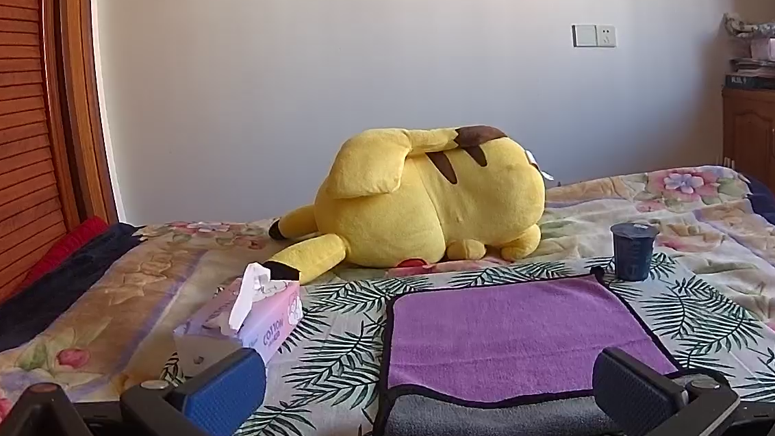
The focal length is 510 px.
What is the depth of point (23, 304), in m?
0.544
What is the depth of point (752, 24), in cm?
152.3
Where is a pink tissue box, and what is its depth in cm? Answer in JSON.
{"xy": [274, 315], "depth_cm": 50.9}
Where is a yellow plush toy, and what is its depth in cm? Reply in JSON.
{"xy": [399, 194], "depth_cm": 76.3}
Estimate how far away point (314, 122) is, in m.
1.697
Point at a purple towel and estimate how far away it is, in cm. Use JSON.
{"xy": [483, 345], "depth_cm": 49.9}
